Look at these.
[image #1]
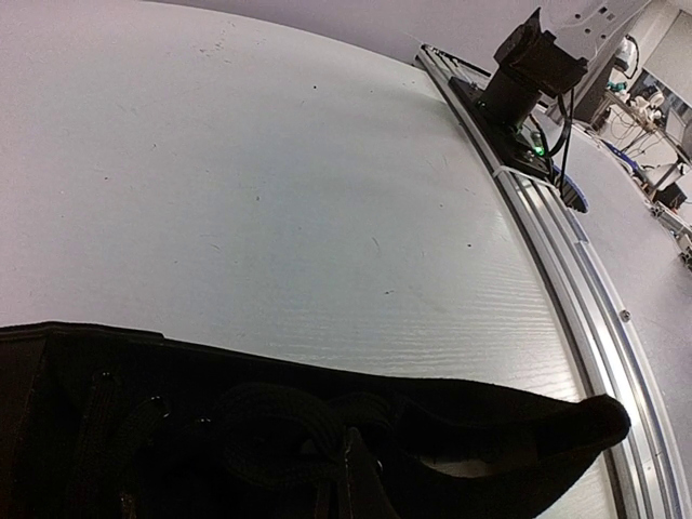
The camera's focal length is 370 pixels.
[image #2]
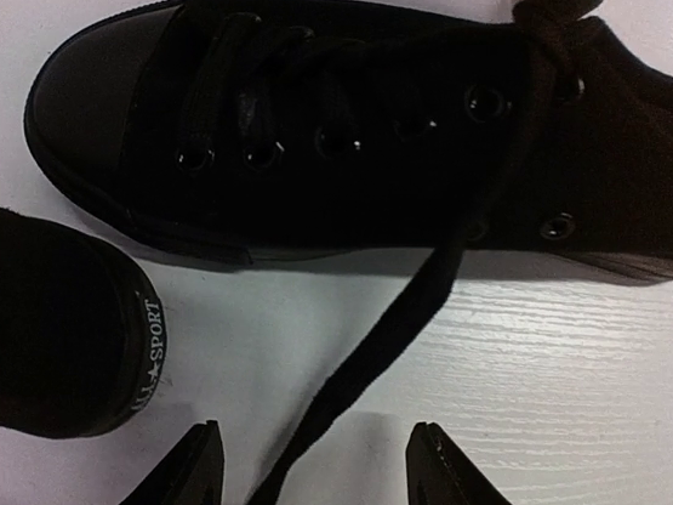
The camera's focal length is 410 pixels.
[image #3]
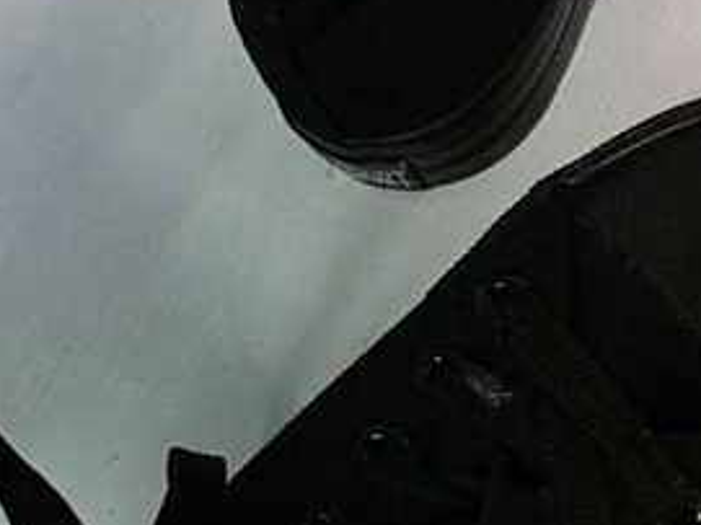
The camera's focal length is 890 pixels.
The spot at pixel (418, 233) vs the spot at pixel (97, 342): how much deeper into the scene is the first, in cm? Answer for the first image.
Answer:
Roughly 14.0 cm.
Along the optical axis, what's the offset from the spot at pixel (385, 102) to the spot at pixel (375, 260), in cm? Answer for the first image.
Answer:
Roughly -15.1 cm.
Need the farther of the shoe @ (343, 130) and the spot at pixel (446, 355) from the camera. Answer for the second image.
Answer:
The spot at pixel (446, 355).
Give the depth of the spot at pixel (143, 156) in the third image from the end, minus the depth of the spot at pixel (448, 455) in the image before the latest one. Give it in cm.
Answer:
12.0 cm.
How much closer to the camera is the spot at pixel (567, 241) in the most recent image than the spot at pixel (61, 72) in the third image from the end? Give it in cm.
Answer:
7.6 cm.
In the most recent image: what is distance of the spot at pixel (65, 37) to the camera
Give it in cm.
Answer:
Roughly 26.5 cm.
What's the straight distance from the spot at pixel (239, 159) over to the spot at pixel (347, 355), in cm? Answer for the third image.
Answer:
Roughly 6.1 cm.
